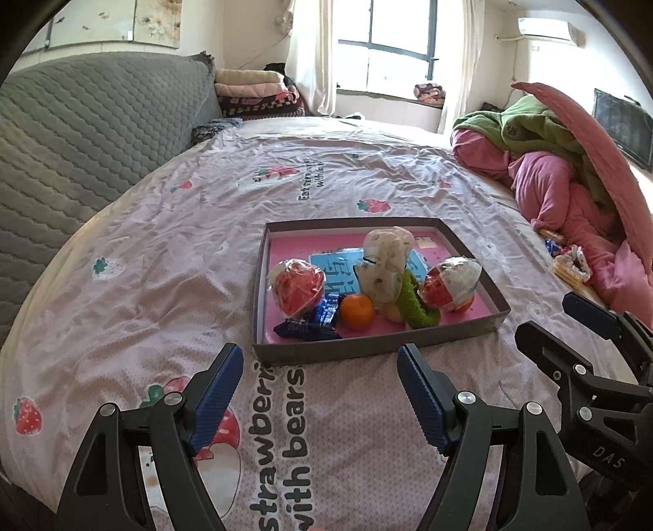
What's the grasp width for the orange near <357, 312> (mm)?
39mm
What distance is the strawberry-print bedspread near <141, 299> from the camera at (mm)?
285mm
